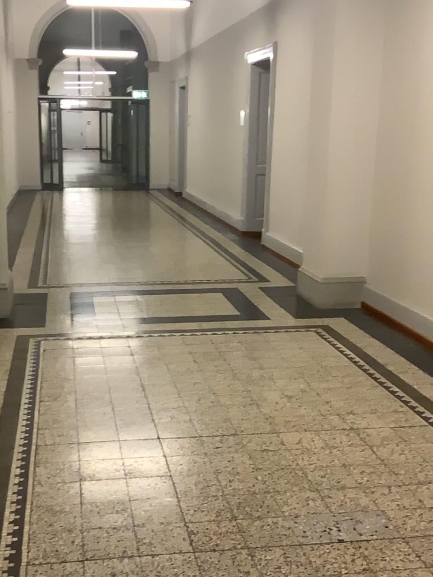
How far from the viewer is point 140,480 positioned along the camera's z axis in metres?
3.28

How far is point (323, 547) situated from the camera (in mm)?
2816

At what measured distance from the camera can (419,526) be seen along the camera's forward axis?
2.99 m

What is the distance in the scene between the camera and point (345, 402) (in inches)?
168

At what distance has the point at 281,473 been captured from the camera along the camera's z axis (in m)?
3.40

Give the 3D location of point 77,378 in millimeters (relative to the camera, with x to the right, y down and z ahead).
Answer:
(-834, 538, 4469)

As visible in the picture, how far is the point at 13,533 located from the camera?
282 centimetres

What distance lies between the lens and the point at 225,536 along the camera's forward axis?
9.38 feet

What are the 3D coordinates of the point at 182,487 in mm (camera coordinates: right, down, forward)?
(-144, 852, 3233)

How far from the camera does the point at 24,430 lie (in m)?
3.73

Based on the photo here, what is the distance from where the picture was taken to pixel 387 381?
461cm
